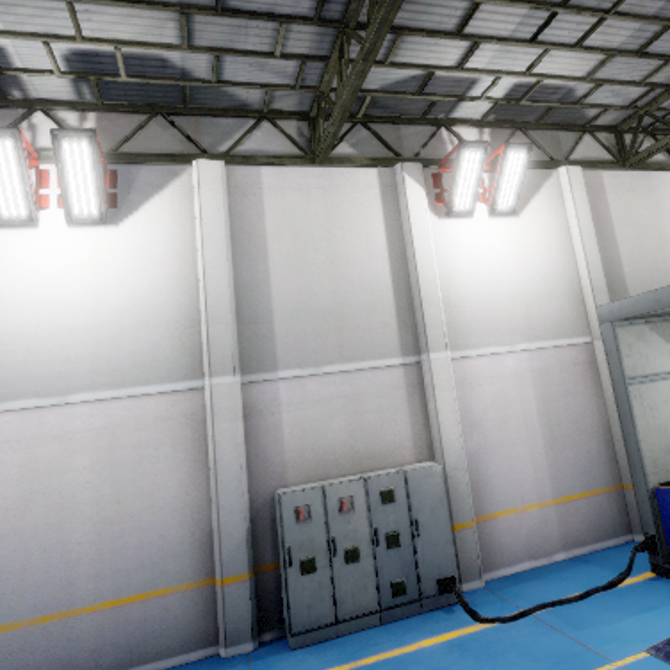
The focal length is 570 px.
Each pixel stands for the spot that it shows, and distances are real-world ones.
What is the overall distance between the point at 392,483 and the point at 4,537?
18.7 ft

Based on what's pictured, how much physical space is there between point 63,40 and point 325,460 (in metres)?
7.73

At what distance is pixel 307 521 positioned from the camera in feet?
31.0

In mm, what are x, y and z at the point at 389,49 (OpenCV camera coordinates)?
(938, -4890, 9161)

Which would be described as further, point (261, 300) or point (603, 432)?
point (603, 432)

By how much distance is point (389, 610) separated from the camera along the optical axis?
9569 mm

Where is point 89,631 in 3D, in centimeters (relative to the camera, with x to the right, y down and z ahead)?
(-342, 417, 929)

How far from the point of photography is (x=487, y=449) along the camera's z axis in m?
11.0

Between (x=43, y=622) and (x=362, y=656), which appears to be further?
(x=43, y=622)

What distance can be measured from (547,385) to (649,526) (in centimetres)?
309

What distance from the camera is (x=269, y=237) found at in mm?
10614

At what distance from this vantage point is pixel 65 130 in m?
8.87

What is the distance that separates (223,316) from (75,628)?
488 cm

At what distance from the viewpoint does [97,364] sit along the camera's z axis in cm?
975

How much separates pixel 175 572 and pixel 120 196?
20.2 feet

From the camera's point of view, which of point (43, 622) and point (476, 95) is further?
point (476, 95)

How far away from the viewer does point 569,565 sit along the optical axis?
1060 centimetres

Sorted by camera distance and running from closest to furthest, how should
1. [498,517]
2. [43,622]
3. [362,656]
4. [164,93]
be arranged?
[362,656]
[43,622]
[164,93]
[498,517]

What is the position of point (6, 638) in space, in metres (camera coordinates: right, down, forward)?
(-4.44, 4.10, 9.09)

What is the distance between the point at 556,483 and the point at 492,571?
2.06 m

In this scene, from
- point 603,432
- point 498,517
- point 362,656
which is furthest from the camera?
point 603,432

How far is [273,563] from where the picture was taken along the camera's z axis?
32.5 feet

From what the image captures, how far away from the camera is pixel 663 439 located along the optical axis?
9597 mm
